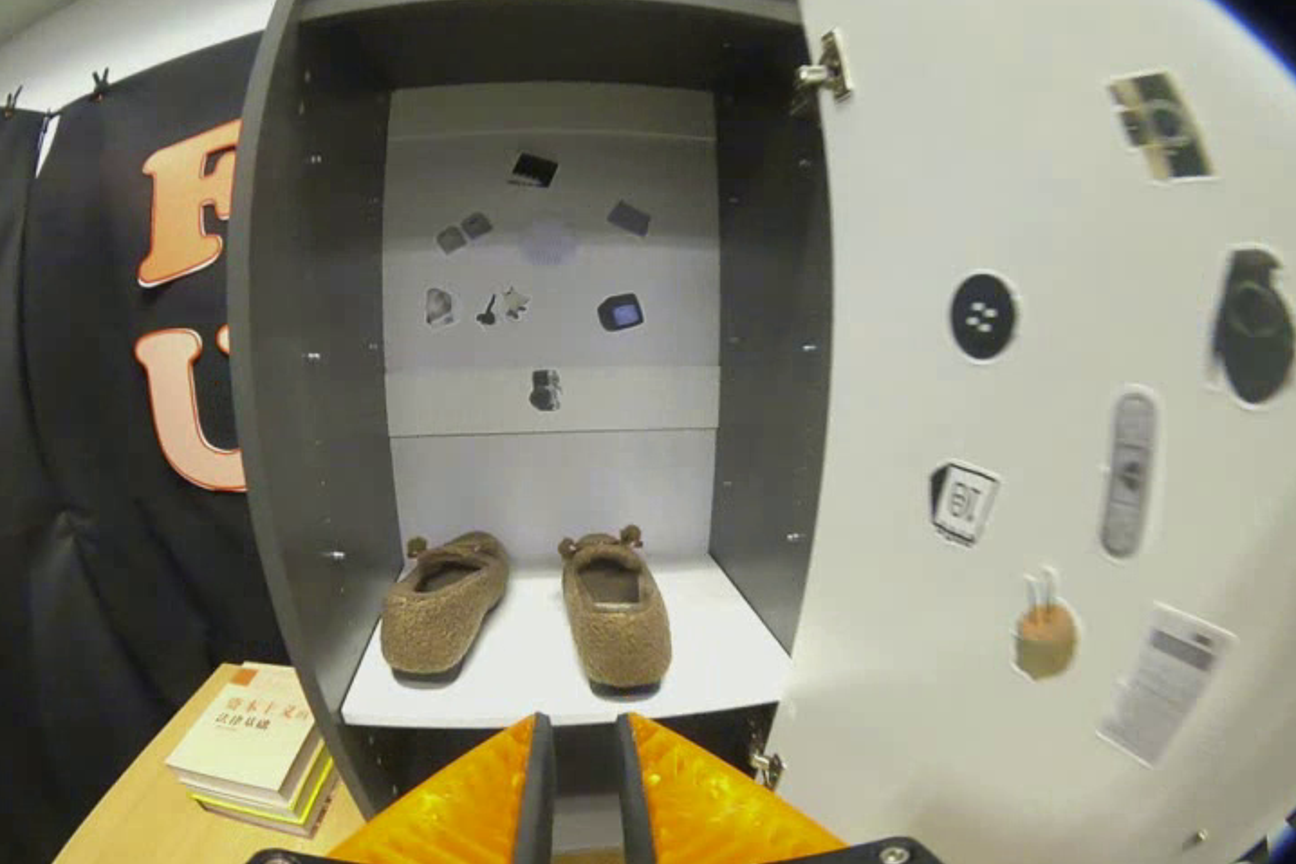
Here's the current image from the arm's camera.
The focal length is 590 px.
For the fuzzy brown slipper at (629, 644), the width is 7 cm.
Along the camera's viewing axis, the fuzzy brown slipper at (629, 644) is 38 cm out.
